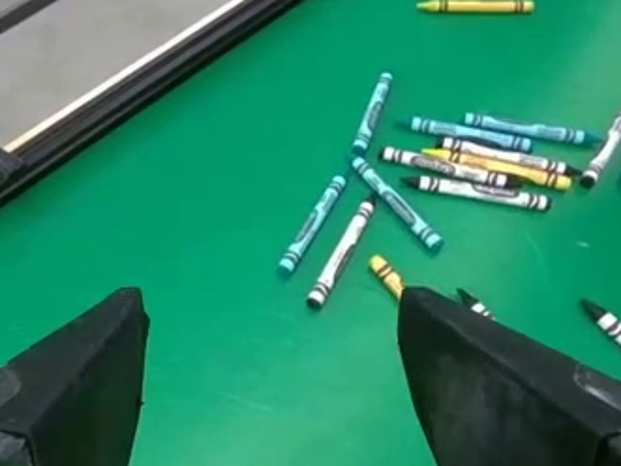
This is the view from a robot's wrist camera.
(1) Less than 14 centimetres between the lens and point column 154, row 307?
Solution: nope
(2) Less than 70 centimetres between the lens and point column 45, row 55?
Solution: nope
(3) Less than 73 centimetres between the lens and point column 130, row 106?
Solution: yep
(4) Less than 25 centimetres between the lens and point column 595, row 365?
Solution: nope
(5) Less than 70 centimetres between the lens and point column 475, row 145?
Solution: yep
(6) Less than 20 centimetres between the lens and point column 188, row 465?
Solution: nope
